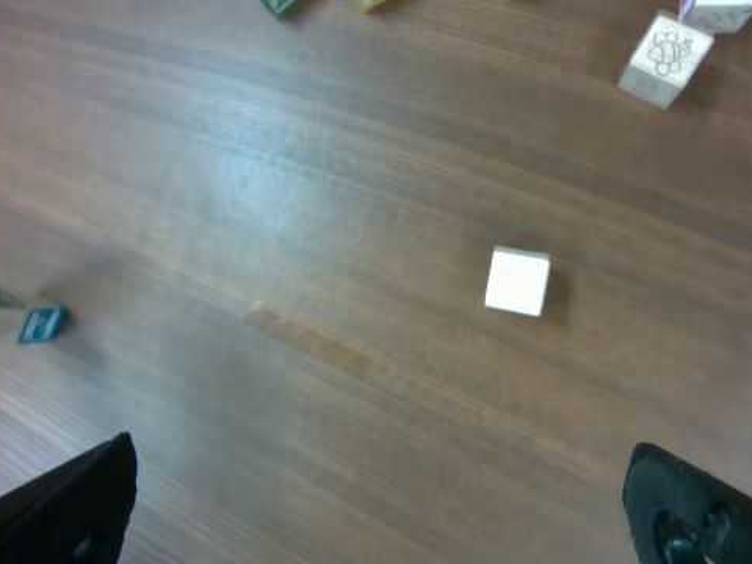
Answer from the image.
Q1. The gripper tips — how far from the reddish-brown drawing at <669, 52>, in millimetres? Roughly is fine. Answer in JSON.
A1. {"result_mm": 274}

